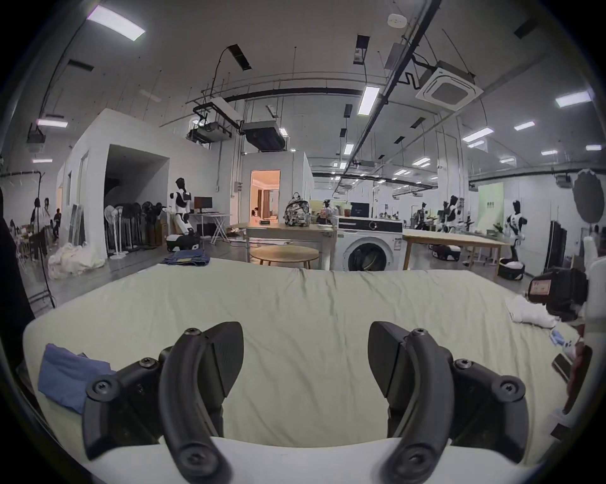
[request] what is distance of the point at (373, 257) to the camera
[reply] 1.52 m.
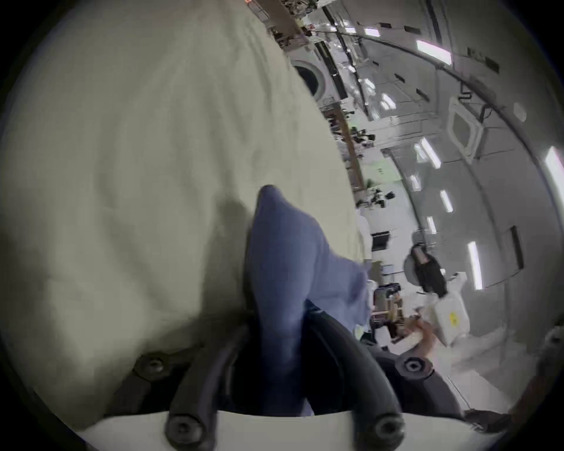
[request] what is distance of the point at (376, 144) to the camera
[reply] 5.75 m.
